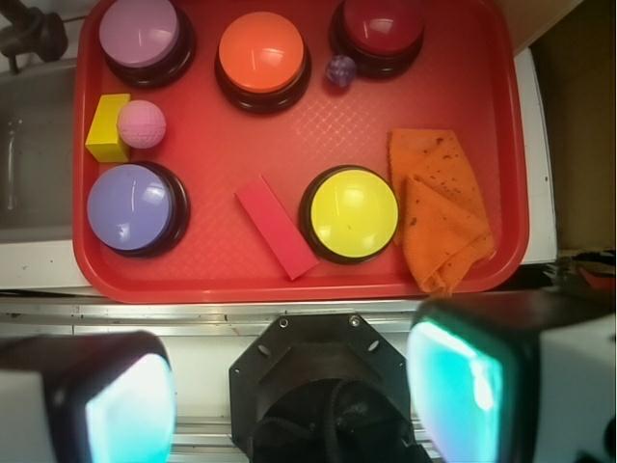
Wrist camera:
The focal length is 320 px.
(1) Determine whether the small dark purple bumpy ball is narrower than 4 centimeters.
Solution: yes
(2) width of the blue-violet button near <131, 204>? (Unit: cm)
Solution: 7.1 centimeters
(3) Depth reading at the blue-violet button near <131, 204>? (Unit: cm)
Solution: 25.4 centimeters
